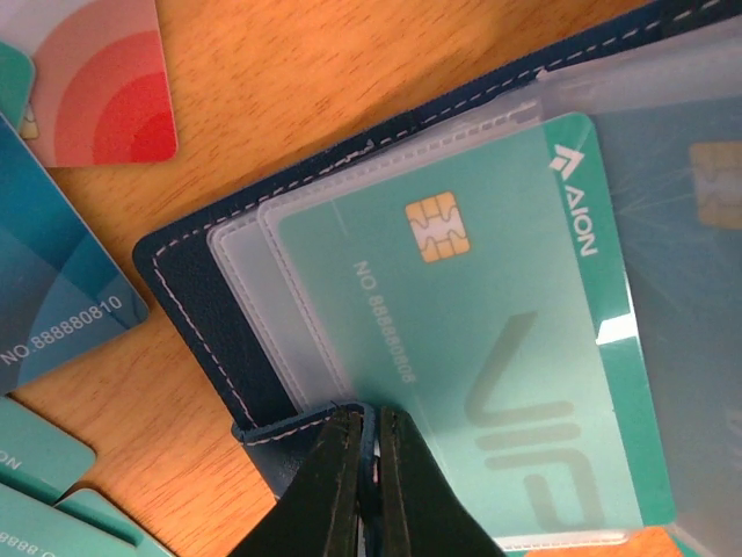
Q: For someone behind the camera facing the same way, is the red VIP card at <101, 107> on their right-hand side?
A: no
Q: Which border of the frame, left or right, lies nearest the red VIP card at <101, 107>?
A: left
Q: If you covered the right half of this photo with your hand, would most of the blue VIP card at <67, 301> still be visible?
A: yes
Q: If you trim the photo inward from its left edge, which gets cut off first, the teal VIP card at <459, 287> or the blue VIP card at <67, 301>?
A: the blue VIP card
